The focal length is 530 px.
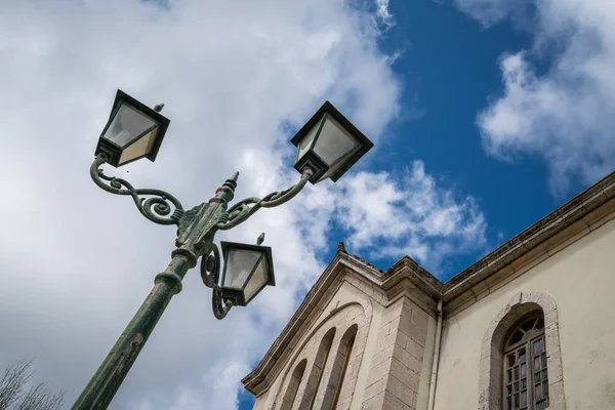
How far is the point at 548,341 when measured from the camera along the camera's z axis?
7082 mm

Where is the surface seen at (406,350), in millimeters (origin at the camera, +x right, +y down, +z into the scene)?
(1633, 2395, 8812)

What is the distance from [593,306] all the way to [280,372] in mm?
7896

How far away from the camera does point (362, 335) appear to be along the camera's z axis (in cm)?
1004

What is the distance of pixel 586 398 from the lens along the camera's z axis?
6.09 meters

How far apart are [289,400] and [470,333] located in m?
4.63

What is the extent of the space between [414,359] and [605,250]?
3342 millimetres

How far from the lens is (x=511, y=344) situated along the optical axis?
8.05 meters

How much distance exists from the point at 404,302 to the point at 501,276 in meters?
1.70

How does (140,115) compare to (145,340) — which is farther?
(140,115)

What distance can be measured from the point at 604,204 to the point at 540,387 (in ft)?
9.32

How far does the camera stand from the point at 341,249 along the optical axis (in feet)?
42.2

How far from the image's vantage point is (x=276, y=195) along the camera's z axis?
5453 millimetres

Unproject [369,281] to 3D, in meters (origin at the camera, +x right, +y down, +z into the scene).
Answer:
(1.27, 1.56, 10.92)

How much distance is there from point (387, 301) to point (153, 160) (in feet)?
18.8

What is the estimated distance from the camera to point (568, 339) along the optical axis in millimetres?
6863

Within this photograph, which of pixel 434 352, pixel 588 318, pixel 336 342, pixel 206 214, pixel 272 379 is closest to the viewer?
pixel 206 214

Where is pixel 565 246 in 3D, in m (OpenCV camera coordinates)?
(3.90, 0.63, 8.08)

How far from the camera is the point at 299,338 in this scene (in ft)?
41.8

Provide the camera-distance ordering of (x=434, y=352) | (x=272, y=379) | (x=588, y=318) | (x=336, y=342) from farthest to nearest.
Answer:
(x=272, y=379)
(x=336, y=342)
(x=434, y=352)
(x=588, y=318)

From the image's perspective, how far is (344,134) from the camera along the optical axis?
562 cm

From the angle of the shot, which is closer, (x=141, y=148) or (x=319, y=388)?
(x=141, y=148)

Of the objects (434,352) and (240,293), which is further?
(434,352)
